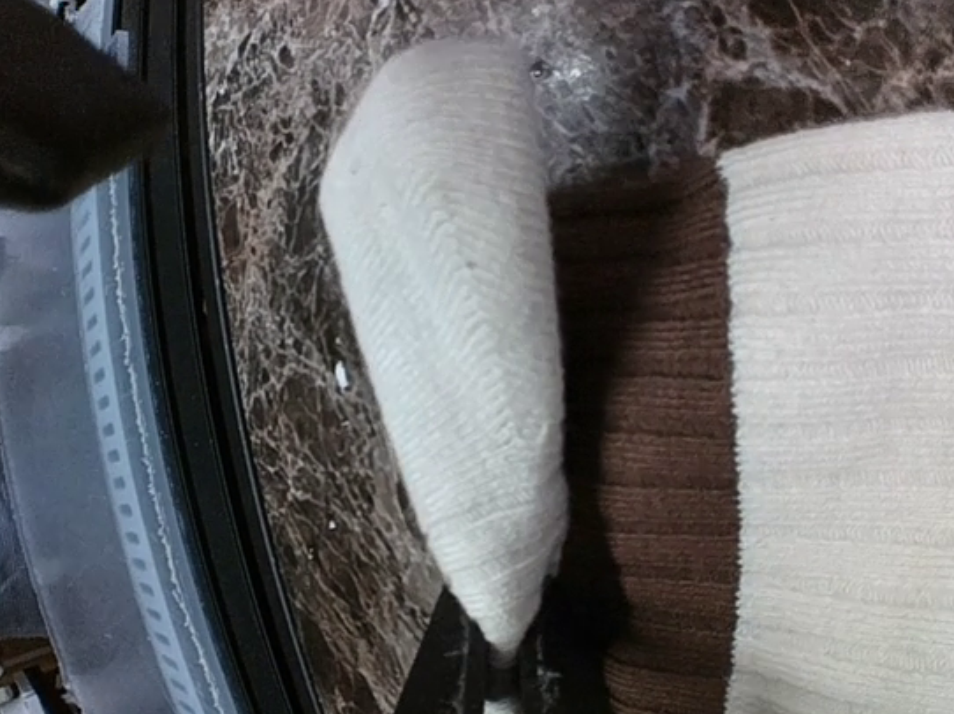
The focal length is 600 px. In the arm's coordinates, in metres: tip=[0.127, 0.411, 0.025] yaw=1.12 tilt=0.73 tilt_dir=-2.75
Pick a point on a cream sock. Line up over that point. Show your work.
Cream sock: at (902, 419)
Spot straight below the gripper: (504, 617)
Error right in the picture ~ 0.047 m
Error up in the picture ~ 0.032 m
Picture right, in the arm's axes = (cos(yaw), sin(yaw)) = (cos(1.12), sin(1.12)) = (0.436, 0.900)
Picture up, in the arm's axes = (-sin(yaw), cos(yaw)) = (-0.900, 0.436)
Move = error right * picture right + error up * picture up = 0.047 * (0.436, 0.900) + 0.032 * (-0.900, 0.436) = (-0.008, 0.056) m
New position = tip + move = (0.127, 0.411) + (-0.008, 0.056) = (0.119, 0.467) m
Length of the move = sqrt((-0.008)**2 + 0.056**2) = 0.057 m
Already lined up (within 0.02 m)? 0.057 >= 0.02, so no
